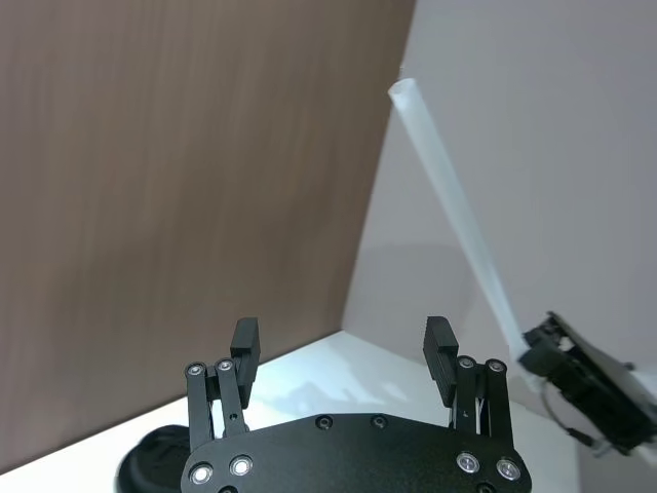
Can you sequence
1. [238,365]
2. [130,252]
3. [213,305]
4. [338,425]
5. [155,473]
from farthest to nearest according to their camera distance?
[213,305], [130,252], [155,473], [238,365], [338,425]

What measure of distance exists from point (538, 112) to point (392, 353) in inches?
21.98

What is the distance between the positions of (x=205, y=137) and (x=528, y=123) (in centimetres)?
54.6

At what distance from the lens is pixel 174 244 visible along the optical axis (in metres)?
0.474

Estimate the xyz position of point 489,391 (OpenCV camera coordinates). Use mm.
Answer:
(55, 49, 137)

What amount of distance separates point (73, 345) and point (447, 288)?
661mm

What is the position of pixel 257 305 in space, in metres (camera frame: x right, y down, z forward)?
(-0.113, 0.091, 0.650)

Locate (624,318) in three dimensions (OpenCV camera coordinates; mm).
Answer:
(502, 119, 675)

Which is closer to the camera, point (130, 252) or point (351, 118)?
point (130, 252)

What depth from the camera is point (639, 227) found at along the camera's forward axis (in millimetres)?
641

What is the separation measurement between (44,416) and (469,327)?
2.326 feet

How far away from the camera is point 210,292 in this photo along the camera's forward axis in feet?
1.806

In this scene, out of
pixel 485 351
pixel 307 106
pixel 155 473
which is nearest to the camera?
pixel 155 473

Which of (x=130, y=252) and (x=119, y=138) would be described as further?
(x=130, y=252)

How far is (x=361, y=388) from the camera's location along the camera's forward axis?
2.309ft

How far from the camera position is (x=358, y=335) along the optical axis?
3.070 ft

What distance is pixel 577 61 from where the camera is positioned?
2.118 feet

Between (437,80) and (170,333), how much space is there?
644 millimetres

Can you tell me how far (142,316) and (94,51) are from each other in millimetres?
277

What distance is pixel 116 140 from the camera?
380mm

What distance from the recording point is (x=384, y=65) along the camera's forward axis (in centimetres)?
76.4

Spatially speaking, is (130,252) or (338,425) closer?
(338,425)

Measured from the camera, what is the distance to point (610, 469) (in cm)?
67.6
